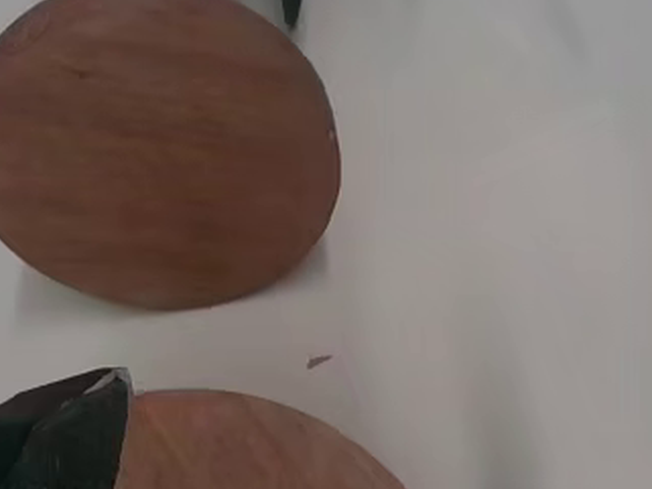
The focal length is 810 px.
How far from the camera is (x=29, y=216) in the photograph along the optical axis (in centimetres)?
19.5

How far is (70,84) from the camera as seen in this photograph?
180mm

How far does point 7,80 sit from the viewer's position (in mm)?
179

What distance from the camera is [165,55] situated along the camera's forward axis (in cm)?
17.8

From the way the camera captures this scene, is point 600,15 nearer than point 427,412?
No

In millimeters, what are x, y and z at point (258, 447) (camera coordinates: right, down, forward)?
(-15, 46, 179)

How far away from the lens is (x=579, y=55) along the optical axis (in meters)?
0.259

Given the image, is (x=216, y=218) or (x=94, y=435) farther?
(x=216, y=218)

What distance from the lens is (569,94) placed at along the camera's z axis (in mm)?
250

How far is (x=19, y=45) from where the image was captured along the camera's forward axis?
0.178m

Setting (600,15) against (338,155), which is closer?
(338,155)

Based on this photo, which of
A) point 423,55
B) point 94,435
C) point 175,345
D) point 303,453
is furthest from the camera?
point 423,55

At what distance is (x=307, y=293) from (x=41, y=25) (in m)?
0.092

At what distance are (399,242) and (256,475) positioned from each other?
3.16 inches

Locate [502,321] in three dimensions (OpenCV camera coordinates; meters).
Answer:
(0.045, 0.020, 0.205)

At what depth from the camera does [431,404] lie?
193mm

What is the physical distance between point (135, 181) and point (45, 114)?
0.080ft

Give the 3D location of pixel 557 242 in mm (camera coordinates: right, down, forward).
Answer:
(63, 0, 217)

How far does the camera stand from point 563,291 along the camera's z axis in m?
0.208

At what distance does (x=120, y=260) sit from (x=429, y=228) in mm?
84

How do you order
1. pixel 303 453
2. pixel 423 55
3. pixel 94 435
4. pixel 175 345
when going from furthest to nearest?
pixel 423 55
pixel 175 345
pixel 303 453
pixel 94 435

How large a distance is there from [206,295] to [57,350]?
4.4cm
